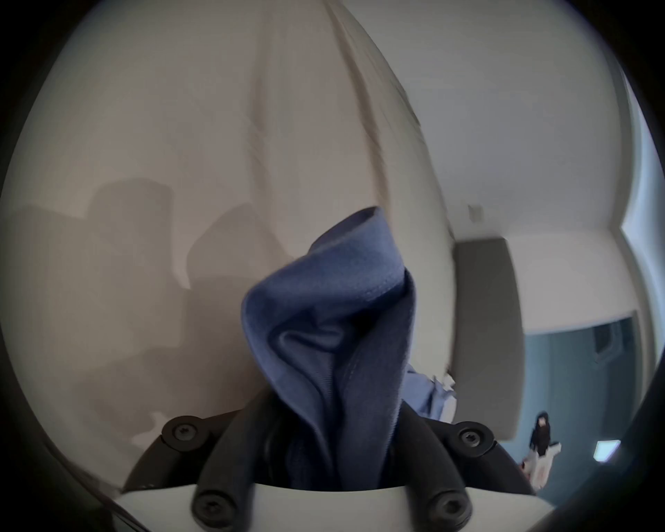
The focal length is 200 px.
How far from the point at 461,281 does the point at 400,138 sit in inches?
50.01

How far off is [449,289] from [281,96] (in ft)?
3.370

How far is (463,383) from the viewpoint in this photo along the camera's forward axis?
85.9 centimetres

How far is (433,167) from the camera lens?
1072 millimetres

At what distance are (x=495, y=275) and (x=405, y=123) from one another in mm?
1270

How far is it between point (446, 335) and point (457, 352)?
41.1cm

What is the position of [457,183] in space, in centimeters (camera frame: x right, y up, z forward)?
(89.4, 60.4, 115.1)

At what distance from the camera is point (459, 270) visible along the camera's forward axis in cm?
136.8

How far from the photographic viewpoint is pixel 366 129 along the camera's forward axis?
0.854 ft

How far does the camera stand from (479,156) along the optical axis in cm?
92.3

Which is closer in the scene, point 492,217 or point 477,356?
point 477,356

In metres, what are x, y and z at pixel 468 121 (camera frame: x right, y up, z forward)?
(0.821, 0.882, 0.785)

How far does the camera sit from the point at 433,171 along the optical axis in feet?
3.399

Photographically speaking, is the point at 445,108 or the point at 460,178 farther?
the point at 460,178

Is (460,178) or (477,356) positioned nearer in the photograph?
(477,356)

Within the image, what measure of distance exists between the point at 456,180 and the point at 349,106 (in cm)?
131.0

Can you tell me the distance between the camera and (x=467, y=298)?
3.916 ft

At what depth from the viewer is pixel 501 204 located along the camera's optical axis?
1091mm

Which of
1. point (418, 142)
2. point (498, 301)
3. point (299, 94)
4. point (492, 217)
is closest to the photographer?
point (299, 94)

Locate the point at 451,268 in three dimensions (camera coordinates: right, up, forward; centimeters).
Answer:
(73.7, -0.9, 108.0)

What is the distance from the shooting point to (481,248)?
4.436ft

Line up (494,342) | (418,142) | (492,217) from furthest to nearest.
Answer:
(492,217) → (494,342) → (418,142)

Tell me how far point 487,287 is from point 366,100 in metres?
1.433
